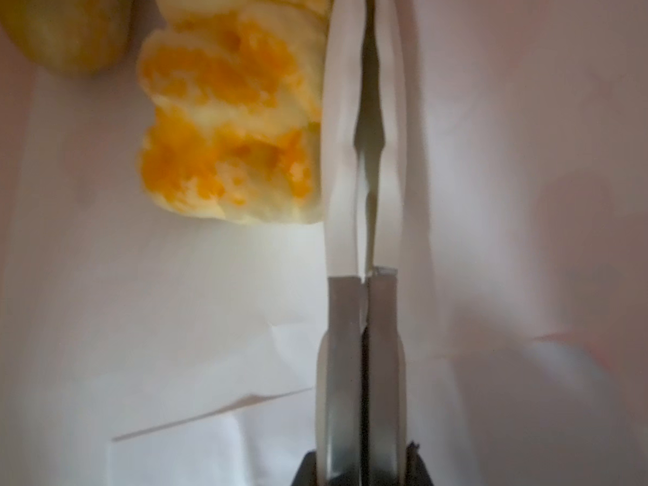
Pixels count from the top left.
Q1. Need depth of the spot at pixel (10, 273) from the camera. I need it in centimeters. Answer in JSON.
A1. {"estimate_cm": 19.6}

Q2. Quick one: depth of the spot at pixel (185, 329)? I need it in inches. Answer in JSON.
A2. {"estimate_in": 6.1}

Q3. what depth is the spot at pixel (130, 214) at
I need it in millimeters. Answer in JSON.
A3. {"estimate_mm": 171}

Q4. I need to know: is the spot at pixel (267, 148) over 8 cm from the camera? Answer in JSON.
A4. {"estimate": true}

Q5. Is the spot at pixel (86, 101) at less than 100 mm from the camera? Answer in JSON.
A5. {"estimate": false}

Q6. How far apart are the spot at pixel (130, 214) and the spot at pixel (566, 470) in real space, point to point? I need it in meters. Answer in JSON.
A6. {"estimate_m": 0.189}

